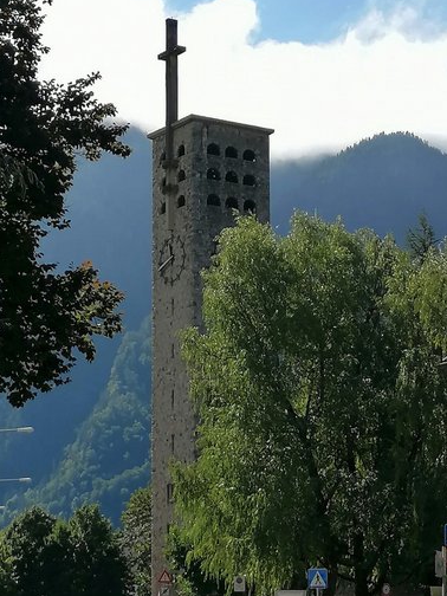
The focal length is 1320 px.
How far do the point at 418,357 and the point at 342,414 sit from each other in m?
3.11

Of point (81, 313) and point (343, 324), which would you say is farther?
point (343, 324)

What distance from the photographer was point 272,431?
142 ft

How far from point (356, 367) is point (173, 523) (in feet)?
122

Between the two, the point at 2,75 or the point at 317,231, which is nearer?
the point at 2,75

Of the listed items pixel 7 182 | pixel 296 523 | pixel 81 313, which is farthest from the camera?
pixel 296 523

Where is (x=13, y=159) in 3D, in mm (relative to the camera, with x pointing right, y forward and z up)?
(-3480, 21859, 2304)

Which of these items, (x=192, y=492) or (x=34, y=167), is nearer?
(x=34, y=167)

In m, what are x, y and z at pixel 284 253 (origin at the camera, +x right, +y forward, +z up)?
(2.09, 45.38, 1.52)

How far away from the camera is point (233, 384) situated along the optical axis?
145 ft

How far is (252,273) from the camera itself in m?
44.7

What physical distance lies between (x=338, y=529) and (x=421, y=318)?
24.2 ft

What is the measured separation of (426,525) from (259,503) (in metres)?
5.29

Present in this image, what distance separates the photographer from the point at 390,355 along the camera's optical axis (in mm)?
44691

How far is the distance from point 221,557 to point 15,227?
22.8 metres

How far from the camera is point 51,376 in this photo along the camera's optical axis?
25220 millimetres

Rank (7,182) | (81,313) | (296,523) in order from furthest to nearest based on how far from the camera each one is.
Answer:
(296,523), (81,313), (7,182)

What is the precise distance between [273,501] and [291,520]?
83 centimetres

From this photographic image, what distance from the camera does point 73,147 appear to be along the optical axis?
2548 cm

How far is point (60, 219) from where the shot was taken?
25.5m

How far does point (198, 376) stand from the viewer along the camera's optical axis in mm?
46418

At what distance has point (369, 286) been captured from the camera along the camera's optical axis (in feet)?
150

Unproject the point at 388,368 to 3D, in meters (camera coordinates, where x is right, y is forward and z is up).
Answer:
(5.55, 44.47, -2.37)
